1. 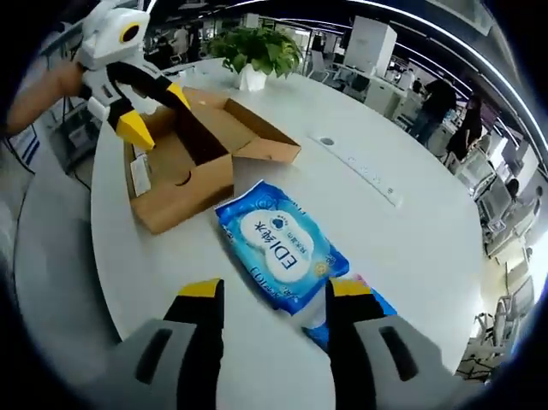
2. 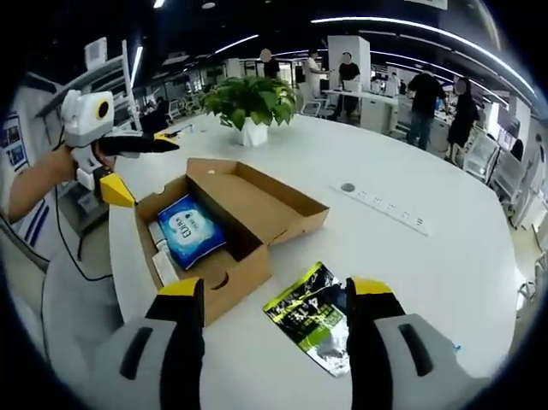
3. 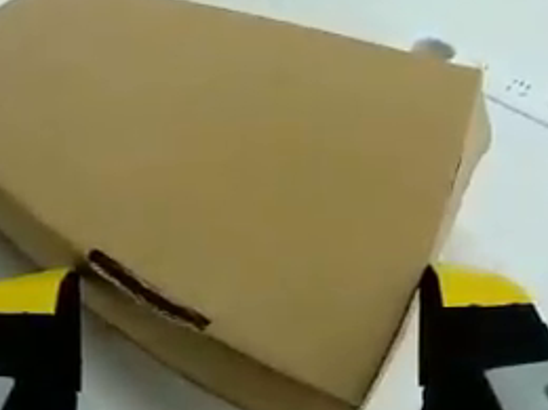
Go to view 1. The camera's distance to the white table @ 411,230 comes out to 12.1 in.
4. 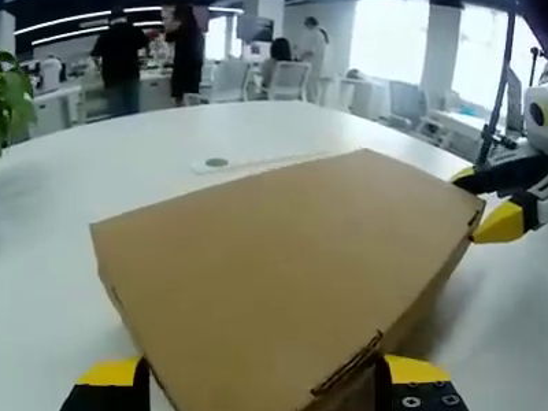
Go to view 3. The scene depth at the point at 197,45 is 7.3 in.
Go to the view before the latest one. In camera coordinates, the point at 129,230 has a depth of 4.7 in.
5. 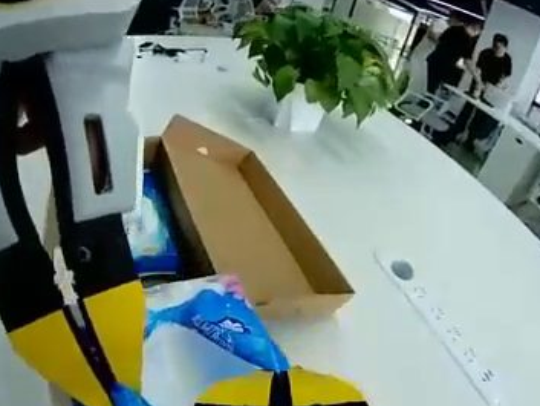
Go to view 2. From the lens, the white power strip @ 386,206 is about 14.8 in away.
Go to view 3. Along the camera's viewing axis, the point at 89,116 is 6.1 in out.
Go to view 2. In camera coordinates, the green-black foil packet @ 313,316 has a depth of 8.5 in.
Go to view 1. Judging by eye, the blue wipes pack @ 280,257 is 8.5 in from the camera.
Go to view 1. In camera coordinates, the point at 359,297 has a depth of 2.9 in.
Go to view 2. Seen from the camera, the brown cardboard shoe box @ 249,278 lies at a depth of 9.0 in.
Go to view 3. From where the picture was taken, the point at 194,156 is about 5.5 in away.
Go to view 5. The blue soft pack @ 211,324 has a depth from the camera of 5.2 in.
